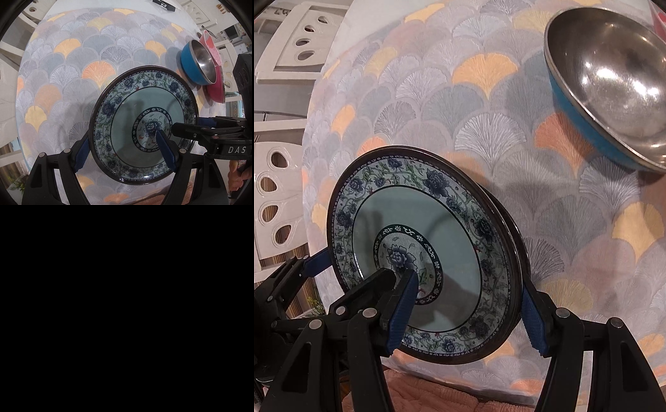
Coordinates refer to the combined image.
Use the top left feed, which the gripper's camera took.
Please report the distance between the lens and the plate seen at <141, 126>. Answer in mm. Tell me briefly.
It's about 117 millimetres away.
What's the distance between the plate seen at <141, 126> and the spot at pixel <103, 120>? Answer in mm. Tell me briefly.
Close to 47 millimetres.
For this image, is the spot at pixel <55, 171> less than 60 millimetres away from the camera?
no
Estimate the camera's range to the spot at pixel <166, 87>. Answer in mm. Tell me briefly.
The spot at pixel <166, 87> sits about 118 millimetres away.
